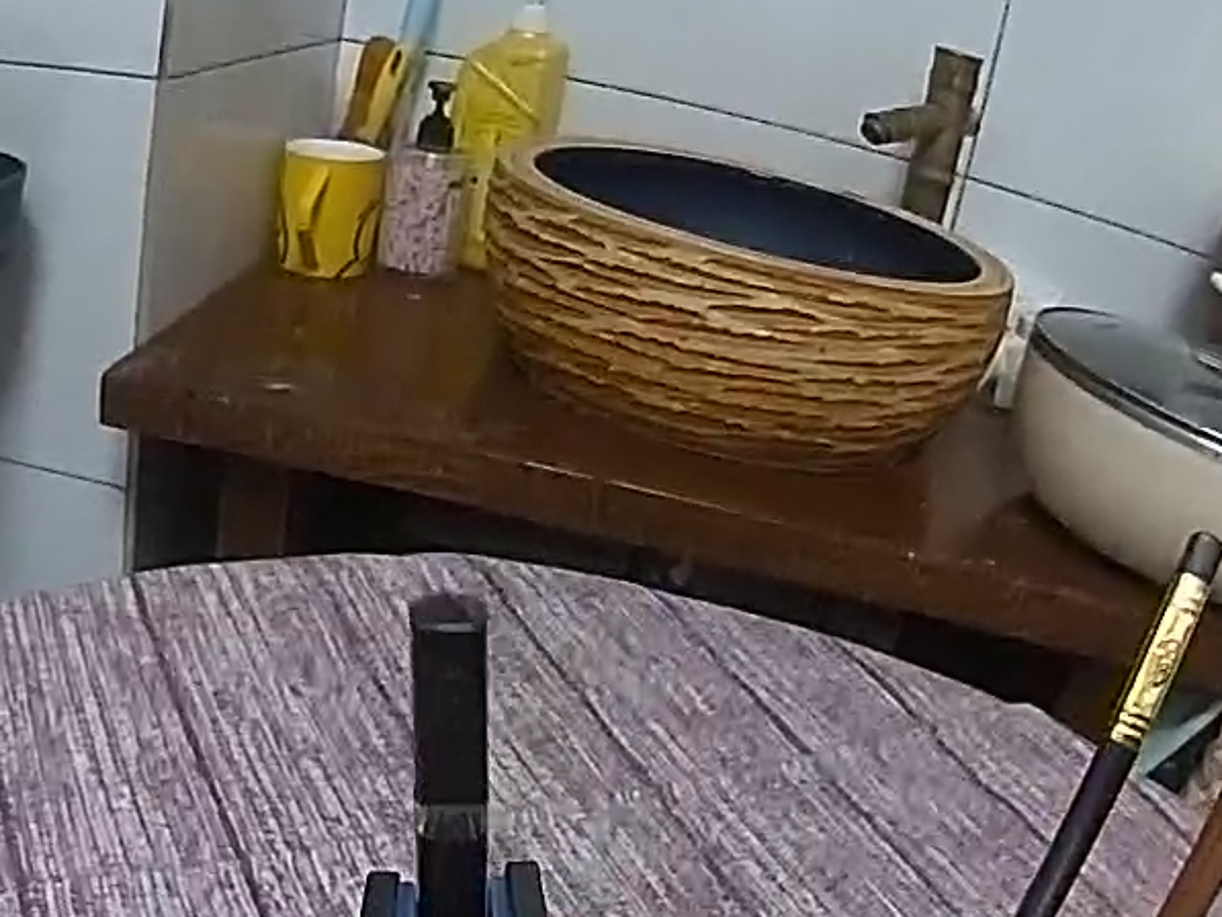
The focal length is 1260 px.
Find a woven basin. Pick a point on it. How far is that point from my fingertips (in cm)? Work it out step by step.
Where the fingertips would meet: at (448, 909), depth ≈ 13.1 cm
Woven basin: at (735, 312), depth ≈ 70.8 cm
Forward = object depth − fingertip depth = 70.8 − 13.1 = 57.7 cm
Right of the fingertips ≈ 16.6 cm
Down from the fingertips ≈ -19.2 cm
Total distance = √(forward² + right² + down²) = √(57.7² + 16.6² + (-19.2)²) = 63.0 cm
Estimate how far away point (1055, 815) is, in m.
0.503
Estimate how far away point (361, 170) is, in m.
0.979
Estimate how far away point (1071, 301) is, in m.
1.054
